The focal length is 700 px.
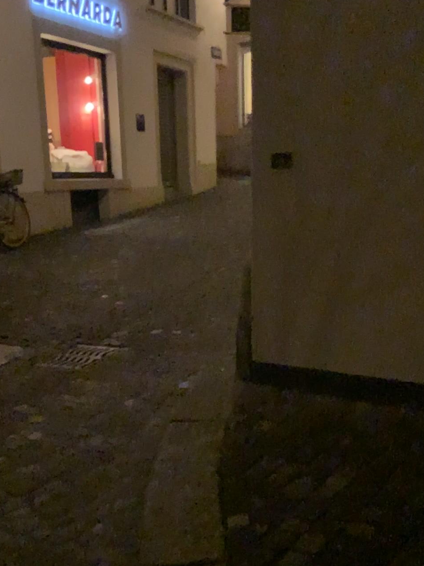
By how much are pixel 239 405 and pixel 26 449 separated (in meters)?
1.04

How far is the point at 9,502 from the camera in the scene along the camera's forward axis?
266cm

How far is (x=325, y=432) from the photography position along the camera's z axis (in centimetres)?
303

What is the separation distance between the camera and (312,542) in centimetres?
216

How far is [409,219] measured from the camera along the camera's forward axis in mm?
3229

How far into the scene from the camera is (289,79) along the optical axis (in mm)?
3441

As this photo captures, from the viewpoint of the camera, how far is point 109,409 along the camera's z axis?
3.58 meters

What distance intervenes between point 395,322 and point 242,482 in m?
1.18

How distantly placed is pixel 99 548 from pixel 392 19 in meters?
2.52

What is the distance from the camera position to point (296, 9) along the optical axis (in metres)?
3.37

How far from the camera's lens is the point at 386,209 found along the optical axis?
328 cm

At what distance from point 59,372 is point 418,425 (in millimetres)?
2230

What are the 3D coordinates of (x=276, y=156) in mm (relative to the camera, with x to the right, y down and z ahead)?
(318, -628, 3522)

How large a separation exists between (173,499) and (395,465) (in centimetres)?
87

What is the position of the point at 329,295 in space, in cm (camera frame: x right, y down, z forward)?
(58, 7, 350)

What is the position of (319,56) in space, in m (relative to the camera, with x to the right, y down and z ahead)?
(0.50, -1.06, 3.37)

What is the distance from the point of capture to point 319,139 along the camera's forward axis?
3420mm
